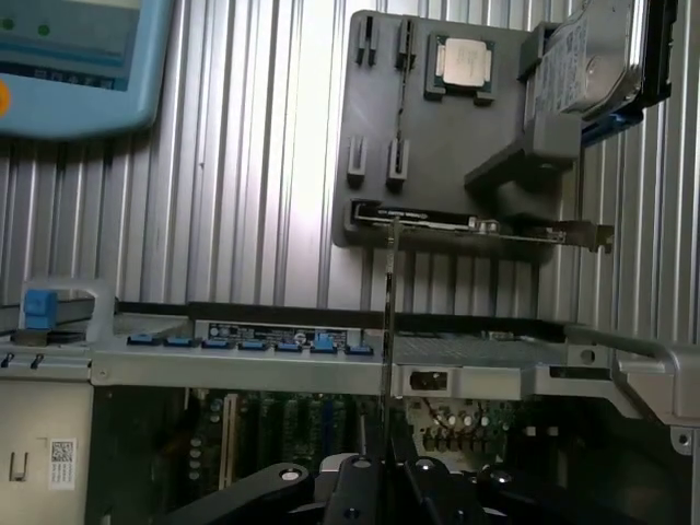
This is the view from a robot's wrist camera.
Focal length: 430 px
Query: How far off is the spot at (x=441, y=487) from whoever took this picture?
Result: 9.5cm
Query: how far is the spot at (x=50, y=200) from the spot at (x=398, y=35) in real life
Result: 34.6cm
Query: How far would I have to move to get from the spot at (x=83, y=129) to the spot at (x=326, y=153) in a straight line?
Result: 20.1cm
